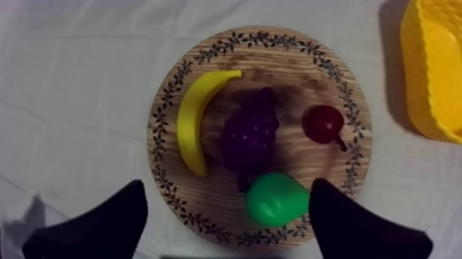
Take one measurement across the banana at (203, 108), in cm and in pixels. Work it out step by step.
Actual span ≈ 12.6 cm
Opposite edges: (185, 163), (217, 71)
Span in pixels = sqrt((217 - 185)^2 + (163 - 71)^2) = 97 px
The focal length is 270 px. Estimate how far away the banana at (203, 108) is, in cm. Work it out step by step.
Distance = focal length * actual span / span in pixels = 270 * 12.6 / 97 = 35.1 cm
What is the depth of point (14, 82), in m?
0.434
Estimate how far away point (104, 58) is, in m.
0.399
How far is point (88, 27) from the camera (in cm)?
41.1
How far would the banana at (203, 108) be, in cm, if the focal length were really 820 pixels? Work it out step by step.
Distance = focal length * actual span / span in pixels = 820 * 12.6 / 97 = 106.5 cm
